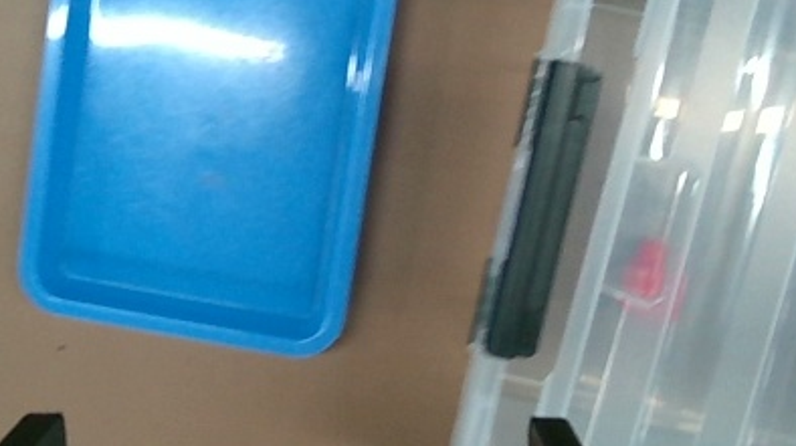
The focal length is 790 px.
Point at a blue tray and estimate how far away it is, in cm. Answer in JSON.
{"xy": [215, 53], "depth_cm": 63.0}
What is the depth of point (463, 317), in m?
0.64
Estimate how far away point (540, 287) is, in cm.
45.8
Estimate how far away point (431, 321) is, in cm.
63.9
